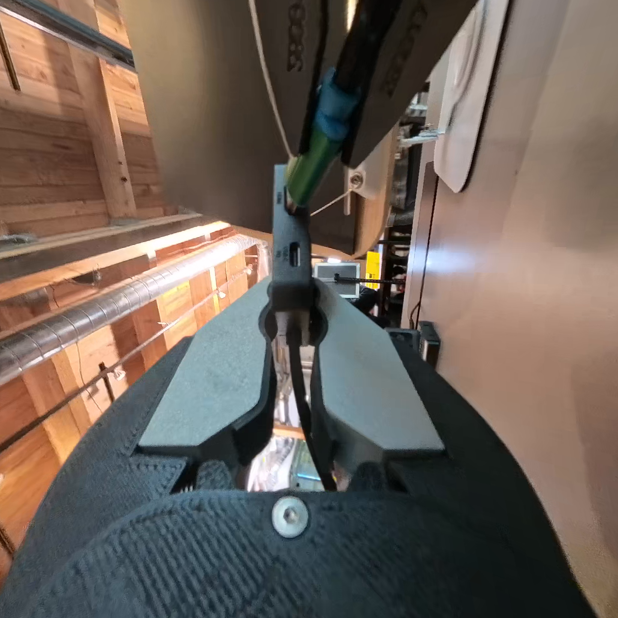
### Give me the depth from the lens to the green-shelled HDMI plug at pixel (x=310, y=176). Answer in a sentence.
The camera is 0.086 metres from the green-shelled HDMI plug at pixel (x=310, y=176).

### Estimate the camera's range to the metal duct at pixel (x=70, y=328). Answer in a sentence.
The camera is 1.868 metres from the metal duct at pixel (x=70, y=328).

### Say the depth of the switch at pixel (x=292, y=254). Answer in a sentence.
The switch at pixel (x=292, y=254) sits about 0.098 metres away.

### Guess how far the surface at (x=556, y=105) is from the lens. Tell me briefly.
0.147 metres from the camera.

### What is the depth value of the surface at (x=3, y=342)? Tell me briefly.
Roughly 1.543 metres.

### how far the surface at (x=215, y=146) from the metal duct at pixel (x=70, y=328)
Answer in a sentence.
They're about 2.111 metres apart.

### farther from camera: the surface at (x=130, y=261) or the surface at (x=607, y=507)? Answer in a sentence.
That would be the surface at (x=130, y=261).

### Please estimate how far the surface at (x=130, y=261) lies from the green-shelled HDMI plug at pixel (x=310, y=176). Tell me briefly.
Straight line: 3.659 metres.

